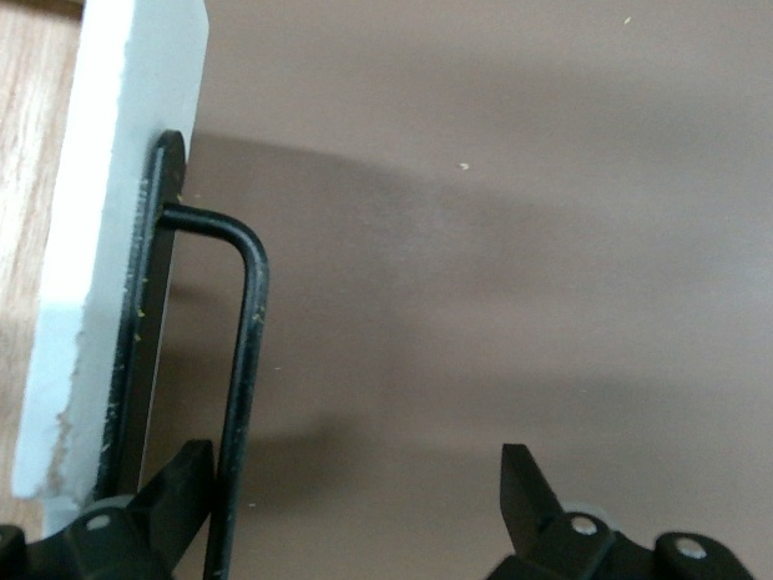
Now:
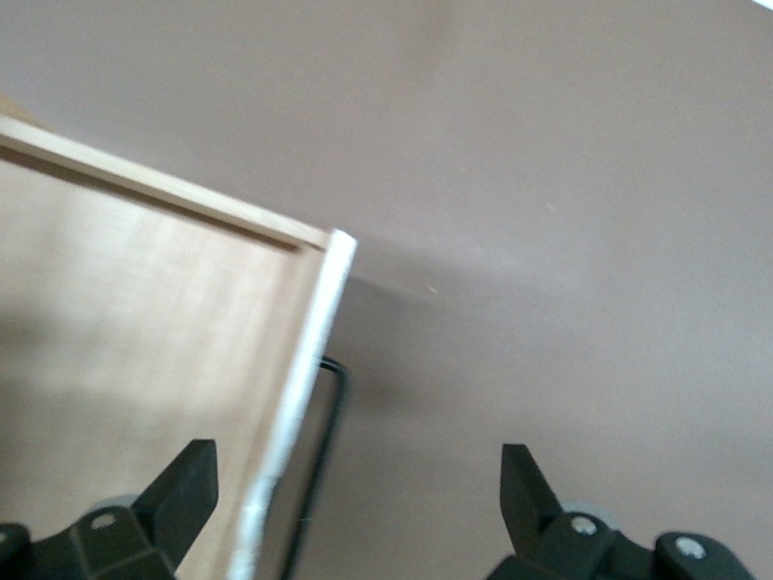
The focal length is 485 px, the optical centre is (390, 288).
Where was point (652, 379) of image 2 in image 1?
out of view
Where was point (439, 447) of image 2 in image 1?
[507, 401]
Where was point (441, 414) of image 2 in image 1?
[504, 352]
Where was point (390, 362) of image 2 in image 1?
[414, 281]
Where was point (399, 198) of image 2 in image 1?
[391, 28]
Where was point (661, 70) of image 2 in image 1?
out of view
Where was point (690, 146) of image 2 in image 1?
out of view
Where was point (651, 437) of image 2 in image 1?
out of view
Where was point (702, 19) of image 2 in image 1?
out of view
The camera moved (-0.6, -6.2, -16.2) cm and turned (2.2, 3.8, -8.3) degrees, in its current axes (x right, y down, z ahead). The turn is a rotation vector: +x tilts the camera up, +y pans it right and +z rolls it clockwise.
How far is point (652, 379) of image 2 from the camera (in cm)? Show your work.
Match in image 1: out of view, so can't triangulate
Estimated depth ~ 52.8 cm
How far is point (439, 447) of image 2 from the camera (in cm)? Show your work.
Match in image 1: (507, 401)
Lens distortion: small
Corrected for the turn = (507, 401) rotated by (-2.2, -3.8, 8.3) degrees = (456, 433)
Parallax in x = 456 - 439 = 17 px
Pixels from centre = 456 - 390 = 66 px
Depth = (focal length * move right - pixels from centre * move ahead) / parallax = (485 * (-0.6) - 66 * (-16.2)) / 17 = (-291 - (-1069.2)) / 17 = 778.2 / 17 = 45.8 cm
